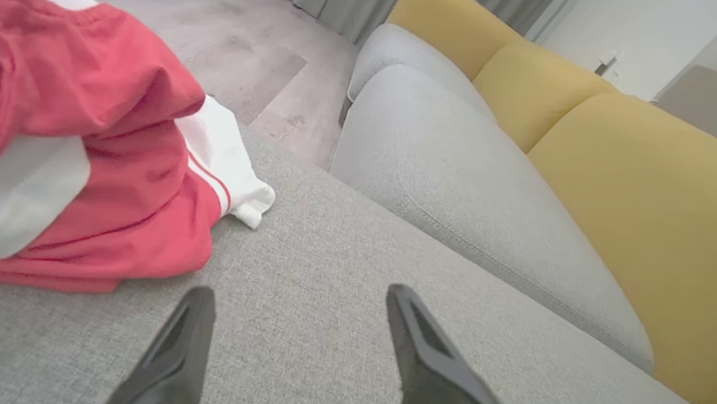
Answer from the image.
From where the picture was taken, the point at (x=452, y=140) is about 0.92 m away.
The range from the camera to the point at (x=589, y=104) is 1.56 m.
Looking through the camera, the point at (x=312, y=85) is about 2.02 m away.
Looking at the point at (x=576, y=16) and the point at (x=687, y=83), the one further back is the point at (x=576, y=16).
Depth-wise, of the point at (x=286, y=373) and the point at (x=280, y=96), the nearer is the point at (x=286, y=373).
